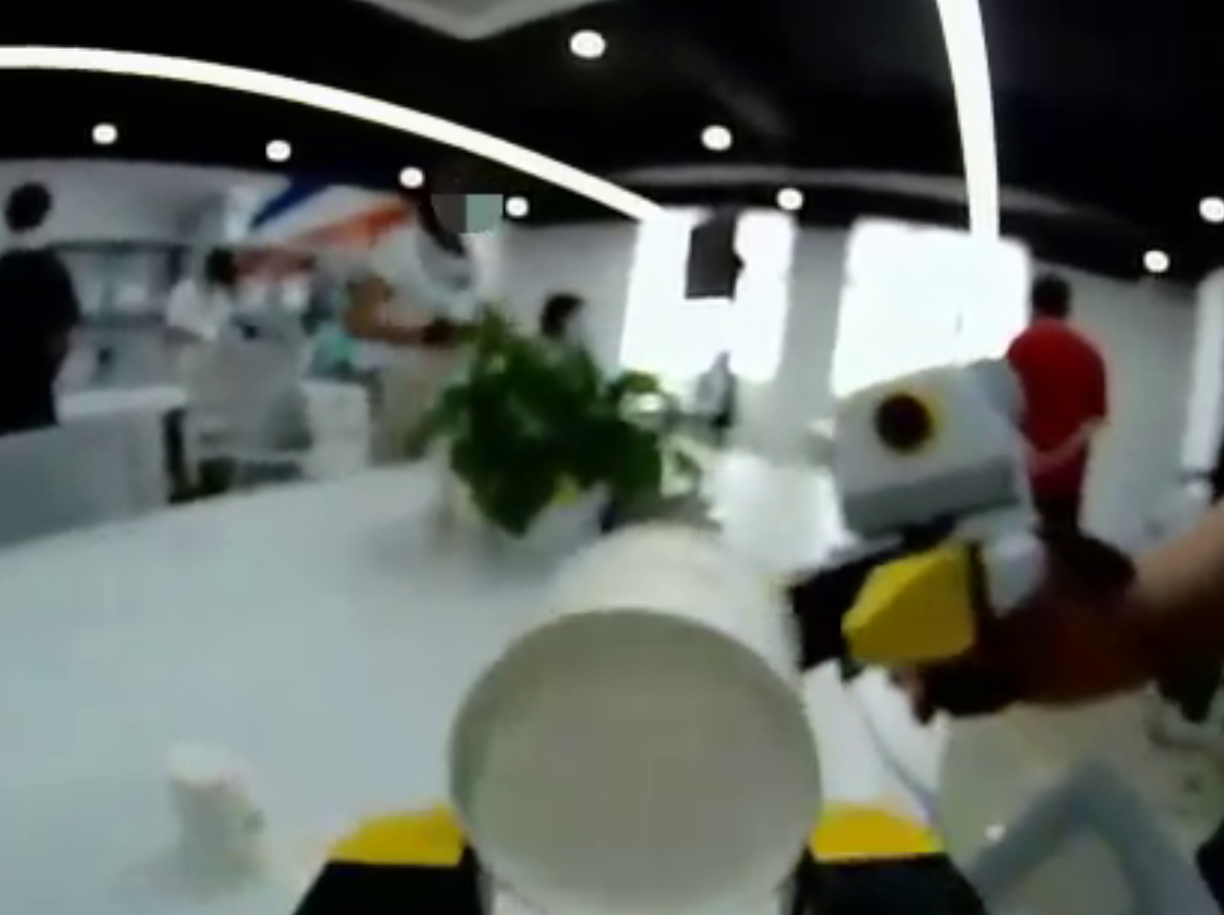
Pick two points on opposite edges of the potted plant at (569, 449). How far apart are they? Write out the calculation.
Actual span ≈ 35.3 cm
Edge pixels: (438, 397), (668, 490)
Span in pixels = sqrt((668 - 438)^2 + (490 - 397)^2) = 248 px
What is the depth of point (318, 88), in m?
2.710
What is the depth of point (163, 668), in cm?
50.8
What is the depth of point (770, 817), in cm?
8.4
